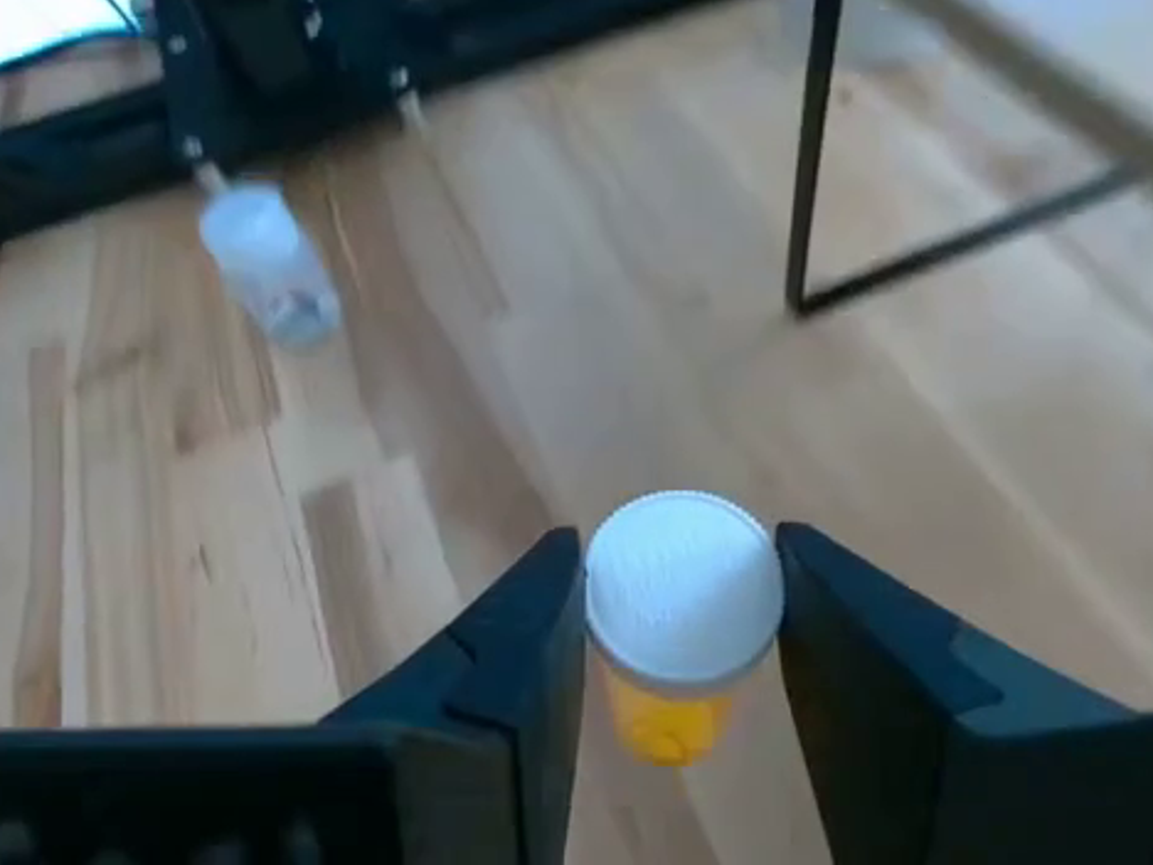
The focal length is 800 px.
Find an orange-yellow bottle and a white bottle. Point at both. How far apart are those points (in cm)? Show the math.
Orange-yellow bottle: at (683, 568), depth ≈ 9.9 cm
White bottle: at (257, 240), depth ≈ 29.6 cm
Gap in the image plane ≈ 16.5 cm
Depth gap = 29.6 − 9.9 = 19.7 cm
Straight-line distance = √(gap in the image plane² + depth gap²) = √(16.5² + 19.7²) = 25.7 cm
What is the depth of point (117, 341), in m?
0.351
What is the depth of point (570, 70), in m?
0.432
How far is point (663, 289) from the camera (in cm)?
33.1
